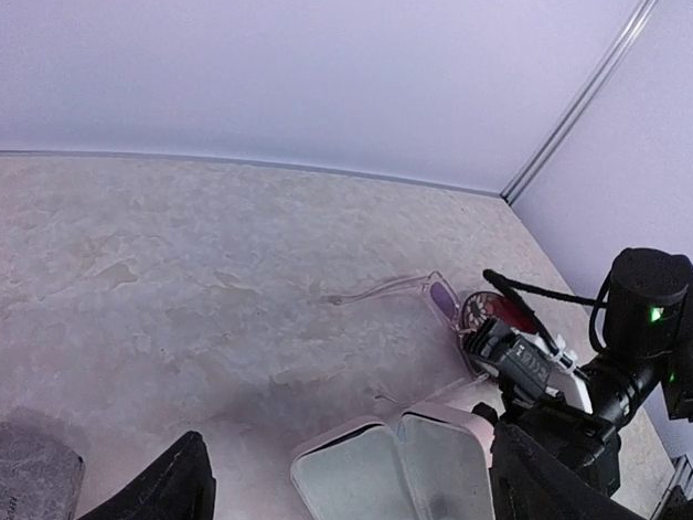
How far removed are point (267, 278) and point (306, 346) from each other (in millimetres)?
86

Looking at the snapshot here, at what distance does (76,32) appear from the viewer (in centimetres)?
31.0

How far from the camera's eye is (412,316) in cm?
46.2

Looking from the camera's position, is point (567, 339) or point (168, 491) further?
point (567, 339)

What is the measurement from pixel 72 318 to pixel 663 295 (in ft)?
1.479

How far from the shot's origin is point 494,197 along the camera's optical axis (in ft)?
2.891

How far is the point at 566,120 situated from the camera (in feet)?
2.455

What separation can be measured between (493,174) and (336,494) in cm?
78.3

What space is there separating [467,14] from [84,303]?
608mm

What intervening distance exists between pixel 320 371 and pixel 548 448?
22.5 centimetres

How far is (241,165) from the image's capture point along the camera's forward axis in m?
0.524

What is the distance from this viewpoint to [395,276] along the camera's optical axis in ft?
1.640

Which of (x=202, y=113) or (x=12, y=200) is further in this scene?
(x=202, y=113)

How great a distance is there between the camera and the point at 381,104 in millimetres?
572

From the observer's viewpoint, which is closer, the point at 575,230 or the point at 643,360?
the point at 643,360

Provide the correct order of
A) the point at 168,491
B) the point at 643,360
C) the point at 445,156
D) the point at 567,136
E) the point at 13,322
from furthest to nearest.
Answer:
the point at 567,136
the point at 445,156
the point at 13,322
the point at 643,360
the point at 168,491

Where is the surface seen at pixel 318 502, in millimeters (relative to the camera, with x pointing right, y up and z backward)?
(-18, -158, -220)

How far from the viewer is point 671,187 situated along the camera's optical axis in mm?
565

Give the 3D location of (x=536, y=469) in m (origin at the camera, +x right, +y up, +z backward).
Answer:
(0.041, -0.045, -0.068)

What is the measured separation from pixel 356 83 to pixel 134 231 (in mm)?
363

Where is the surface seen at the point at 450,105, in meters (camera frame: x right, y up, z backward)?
(0.180, 0.267, -0.623)

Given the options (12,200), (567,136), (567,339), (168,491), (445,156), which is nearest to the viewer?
(168,491)

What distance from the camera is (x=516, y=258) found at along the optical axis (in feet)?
2.239
